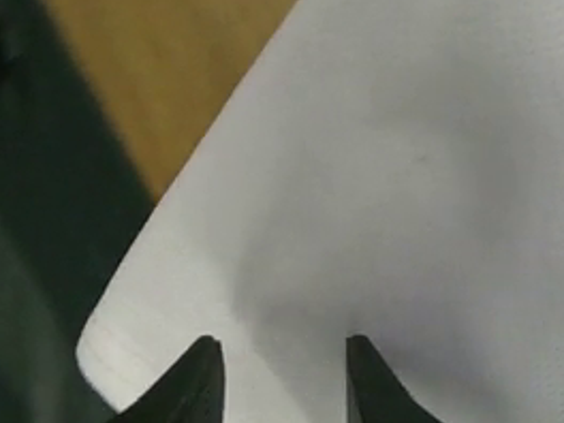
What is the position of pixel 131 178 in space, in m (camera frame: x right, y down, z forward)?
(-0.028, -0.006, 0.157)

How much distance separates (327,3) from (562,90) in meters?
0.037

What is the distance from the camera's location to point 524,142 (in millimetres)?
120

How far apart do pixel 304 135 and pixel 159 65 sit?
0.028 metres

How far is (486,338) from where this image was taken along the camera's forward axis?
0.133 m

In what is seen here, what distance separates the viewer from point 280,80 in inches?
5.29

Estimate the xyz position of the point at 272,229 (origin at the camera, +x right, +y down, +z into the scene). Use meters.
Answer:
(-0.002, 0.003, 0.146)

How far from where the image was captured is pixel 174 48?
14.0 cm

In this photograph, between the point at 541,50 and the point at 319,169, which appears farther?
the point at 319,169

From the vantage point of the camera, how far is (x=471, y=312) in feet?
0.436

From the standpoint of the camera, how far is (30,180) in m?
0.168

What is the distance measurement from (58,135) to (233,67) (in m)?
0.042

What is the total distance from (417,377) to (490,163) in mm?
40

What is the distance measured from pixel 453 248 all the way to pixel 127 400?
8.0 centimetres

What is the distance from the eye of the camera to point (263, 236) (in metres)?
0.147

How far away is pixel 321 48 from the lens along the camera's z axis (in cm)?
13.0

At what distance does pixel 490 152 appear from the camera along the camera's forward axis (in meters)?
0.124

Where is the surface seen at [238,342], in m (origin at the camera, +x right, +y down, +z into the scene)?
(-0.008, 0.024, 0.157)

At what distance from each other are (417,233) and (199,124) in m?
0.041
